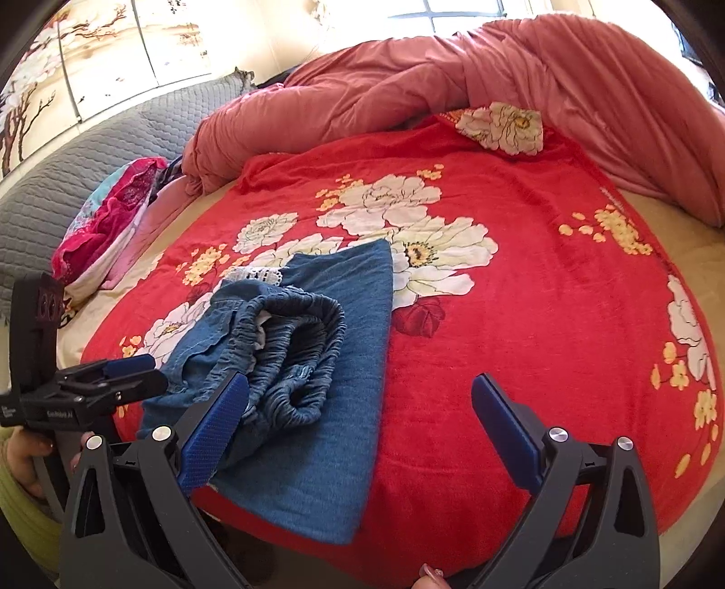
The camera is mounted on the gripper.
What depth would a depth sensor at the camera report for the spot at pixel (365, 329)?
A. 18.8cm
B. 10.5cm
C. 33.7cm
Answer: A. 18.8cm
The spot at pixel (572, 253) is it farther from camera than the spot at pixel (213, 184)?
A. Yes
B. No
Answer: B. No
depth check: the spot at pixel (244, 132) beyond the spot at pixel (392, 152)?
A. Yes
B. No
Answer: A. Yes
farther from camera: the spot at pixel (547, 340) or the spot at pixel (437, 240)?
A. the spot at pixel (437, 240)
B. the spot at pixel (547, 340)
Answer: A. the spot at pixel (437, 240)
